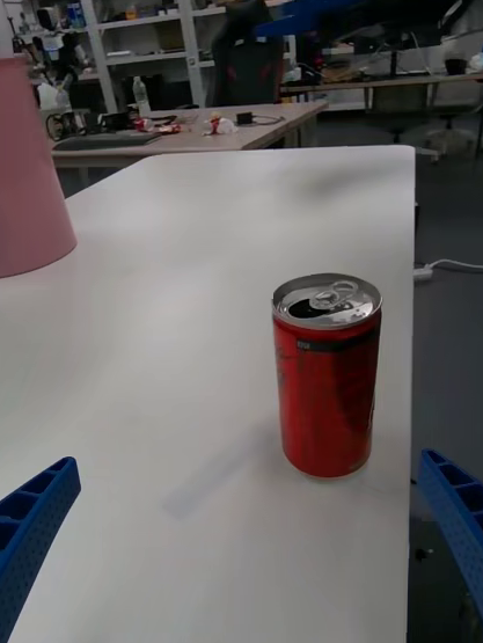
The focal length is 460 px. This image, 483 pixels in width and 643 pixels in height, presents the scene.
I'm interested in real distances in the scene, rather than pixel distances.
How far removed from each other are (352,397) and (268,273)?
0.284 metres

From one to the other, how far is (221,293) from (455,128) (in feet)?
17.204

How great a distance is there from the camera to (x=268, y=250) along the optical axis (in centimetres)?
54.1

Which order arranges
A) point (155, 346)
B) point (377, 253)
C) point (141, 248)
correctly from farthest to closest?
point (141, 248), point (377, 253), point (155, 346)

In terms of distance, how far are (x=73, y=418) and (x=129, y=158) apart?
5.326ft

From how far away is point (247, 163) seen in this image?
0.930 metres

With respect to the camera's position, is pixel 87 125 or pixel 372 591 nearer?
pixel 372 591

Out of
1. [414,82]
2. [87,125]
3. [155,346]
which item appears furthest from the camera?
[414,82]

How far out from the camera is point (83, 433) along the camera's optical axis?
1.007 ft

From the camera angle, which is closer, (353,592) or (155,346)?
(353,592)

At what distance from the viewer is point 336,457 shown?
239mm

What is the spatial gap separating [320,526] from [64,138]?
7.767 ft

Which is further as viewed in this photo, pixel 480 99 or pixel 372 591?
pixel 480 99

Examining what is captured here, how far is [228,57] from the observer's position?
3094mm

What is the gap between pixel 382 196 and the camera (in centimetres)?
66.5

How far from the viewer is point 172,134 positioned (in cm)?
195.7

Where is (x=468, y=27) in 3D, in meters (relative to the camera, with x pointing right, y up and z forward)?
(0.311, 0.402, 0.626)

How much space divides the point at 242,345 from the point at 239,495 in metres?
0.150

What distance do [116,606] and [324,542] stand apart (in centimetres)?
10.2

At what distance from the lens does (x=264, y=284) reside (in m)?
0.468

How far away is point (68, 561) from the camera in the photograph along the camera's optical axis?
22.6 centimetres

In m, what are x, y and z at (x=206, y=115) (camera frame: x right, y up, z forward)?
(-0.177, 1.054, 2.369)

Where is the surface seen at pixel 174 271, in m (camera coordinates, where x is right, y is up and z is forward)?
(-0.076, 0.056, 0.521)
